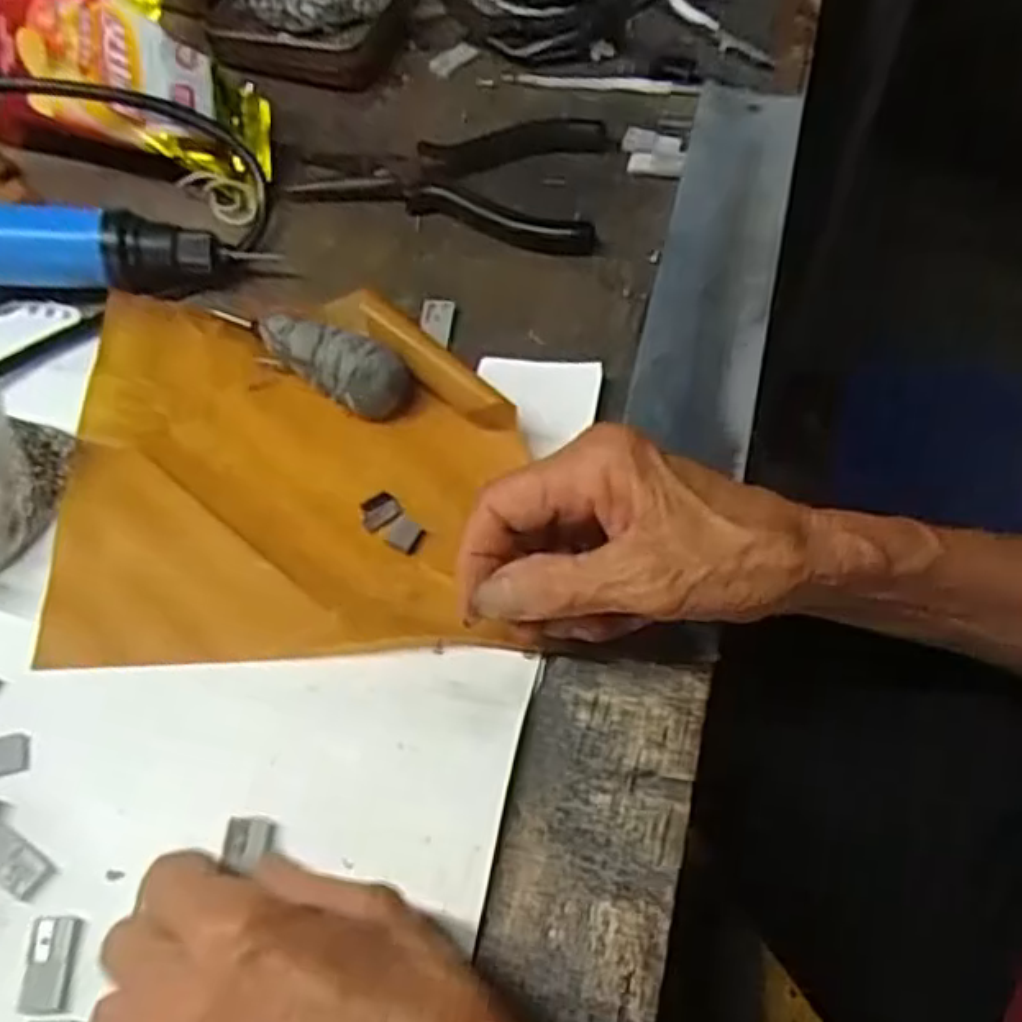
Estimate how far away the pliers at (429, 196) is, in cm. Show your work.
Opposite edges: (282, 187), (599, 239)
True span across the view ≈ 16.0 cm
Apparent span = √((599 − 282)² + (239 − 187)²) = 321 px
Focal length ≈ 920 px
Distance = focal length × true span / apparent span = 920 × 16.0 / 321 = 45.9 cm
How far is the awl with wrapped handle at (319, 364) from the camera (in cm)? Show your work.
Opposite edges: (217, 309), (388, 422)
True span across the view ≈ 8.6 cm
Apparent span = √((388 − 217)² + (422 − 309)²) = 205 px
Distance = focal length × true span / apparent span = 920 × 8.6 / 205 = 38.6 cm
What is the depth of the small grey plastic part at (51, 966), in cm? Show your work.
Opposite edges: (60, 915), (40, 1017)
True span across the view ≈ 3.2 cm
Apparent span = √((60 − 40)² + (1017 − 915)²) = 104 px
Distance = focal length × true span / apparent span = 920 × 3.2 / 104 = 28.3 cm
